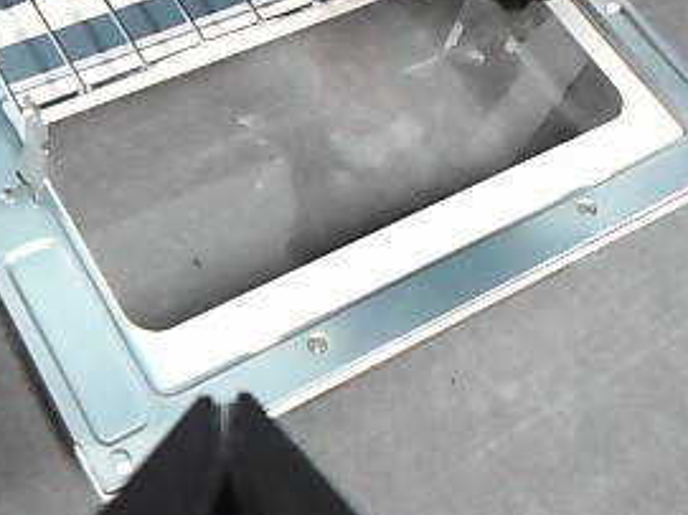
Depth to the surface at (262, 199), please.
45.9 centimeters
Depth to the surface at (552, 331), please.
46.5 centimeters
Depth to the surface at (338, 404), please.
42.6 centimeters
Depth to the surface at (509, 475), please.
43.1 centimeters
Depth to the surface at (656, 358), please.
47.0 centimeters
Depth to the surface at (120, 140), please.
45.4 centimeters
